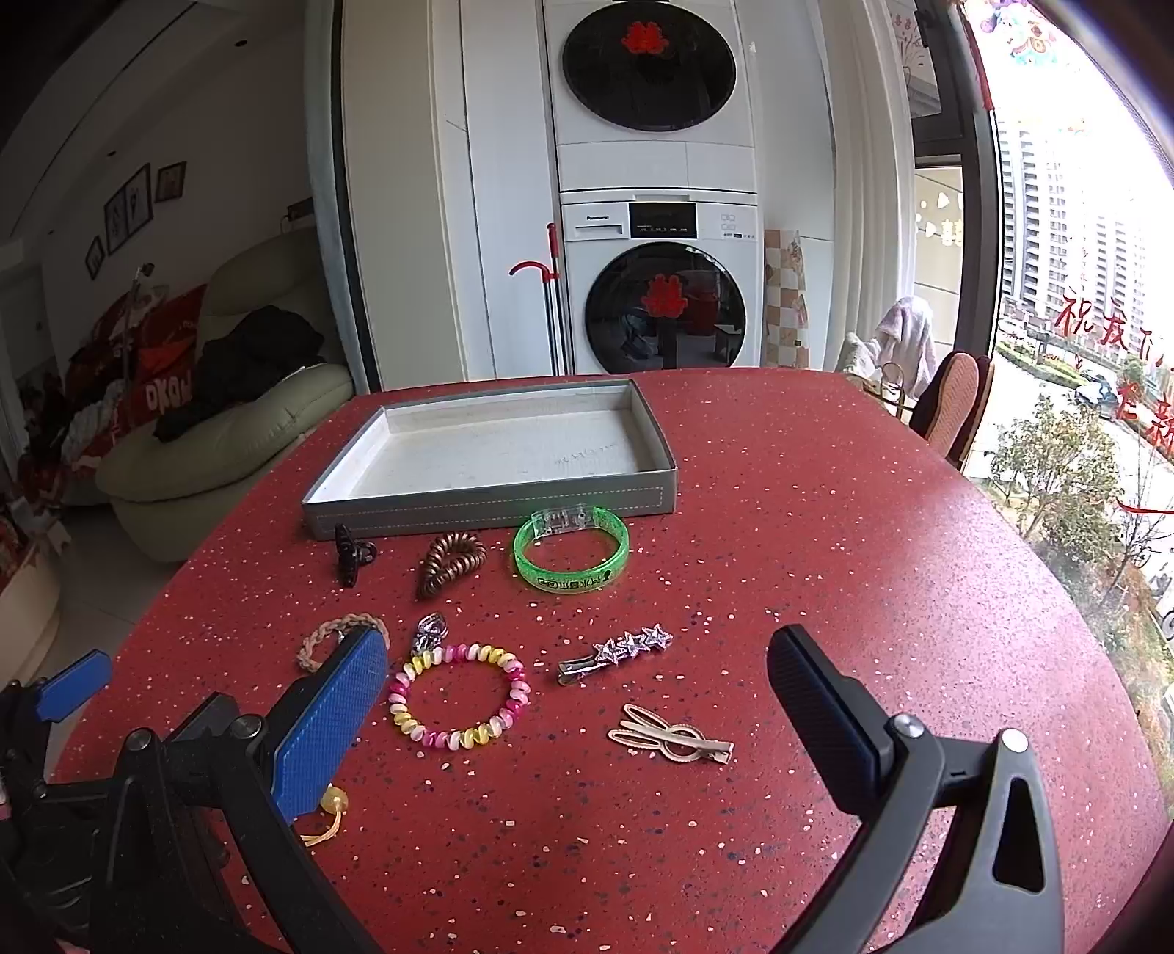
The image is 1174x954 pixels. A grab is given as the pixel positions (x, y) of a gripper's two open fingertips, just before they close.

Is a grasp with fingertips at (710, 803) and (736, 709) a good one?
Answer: Yes

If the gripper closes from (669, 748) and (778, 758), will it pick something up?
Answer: No

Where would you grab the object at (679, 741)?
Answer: [[705, 771], [729, 738]]

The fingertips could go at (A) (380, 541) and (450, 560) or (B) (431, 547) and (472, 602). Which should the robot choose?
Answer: B

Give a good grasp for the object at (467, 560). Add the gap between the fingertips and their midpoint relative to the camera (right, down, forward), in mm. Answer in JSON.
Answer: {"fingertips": [[418, 559], [490, 581]], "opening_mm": 60, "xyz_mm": [-79, 44, 283]}

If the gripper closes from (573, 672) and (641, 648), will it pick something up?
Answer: No

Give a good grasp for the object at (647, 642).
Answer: [[602, 630], [631, 682]]

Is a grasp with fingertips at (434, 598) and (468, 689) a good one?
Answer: No

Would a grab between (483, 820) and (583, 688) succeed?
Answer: No

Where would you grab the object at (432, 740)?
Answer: [[384, 741], [505, 634]]

